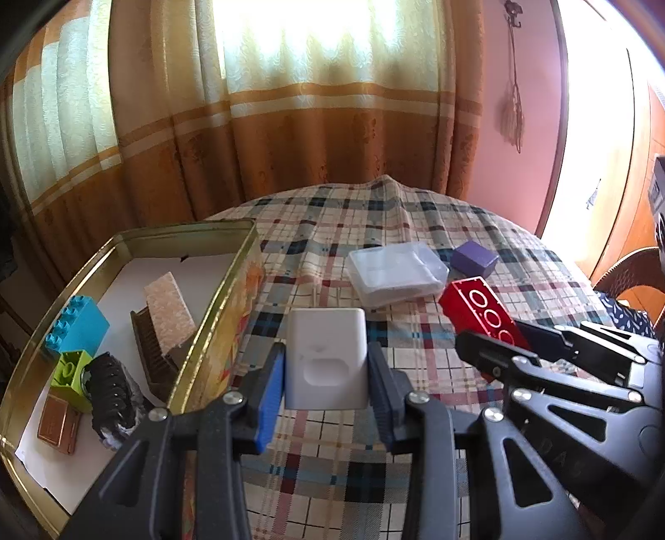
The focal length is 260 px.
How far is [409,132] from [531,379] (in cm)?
64.4

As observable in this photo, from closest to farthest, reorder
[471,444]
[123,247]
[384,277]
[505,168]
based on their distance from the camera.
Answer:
[471,444] → [384,277] → [123,247] → [505,168]

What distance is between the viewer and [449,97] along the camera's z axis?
450 millimetres

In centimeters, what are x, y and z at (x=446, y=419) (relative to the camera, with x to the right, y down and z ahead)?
(3.5, 4.5, 6.3)

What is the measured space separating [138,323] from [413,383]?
20.9 cm

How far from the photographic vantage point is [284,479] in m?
0.103

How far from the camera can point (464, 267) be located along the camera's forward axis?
229 mm

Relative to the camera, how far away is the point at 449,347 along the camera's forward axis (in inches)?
6.64

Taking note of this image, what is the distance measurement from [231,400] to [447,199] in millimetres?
389

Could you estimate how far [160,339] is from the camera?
115 mm

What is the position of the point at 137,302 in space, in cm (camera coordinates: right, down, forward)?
(-19.0, 2.9, 19.5)

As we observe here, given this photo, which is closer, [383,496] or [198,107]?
[383,496]

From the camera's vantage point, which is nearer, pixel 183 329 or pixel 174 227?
pixel 183 329

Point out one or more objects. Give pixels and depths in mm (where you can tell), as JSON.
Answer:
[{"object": "green brick", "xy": [72, 373]}, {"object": "gold tin", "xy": [216, 308], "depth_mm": 136}, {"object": "blue brick", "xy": [78, 329]}, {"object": "red brick", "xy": [479, 308], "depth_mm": 133}, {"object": "white charger block", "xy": [327, 358], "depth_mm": 105}, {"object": "beige block", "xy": [170, 308], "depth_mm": 132}]

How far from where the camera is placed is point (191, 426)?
2.45 inches

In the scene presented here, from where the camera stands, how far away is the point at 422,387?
14.6 centimetres

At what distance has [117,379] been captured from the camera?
94 mm

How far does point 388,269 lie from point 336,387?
12.7 centimetres
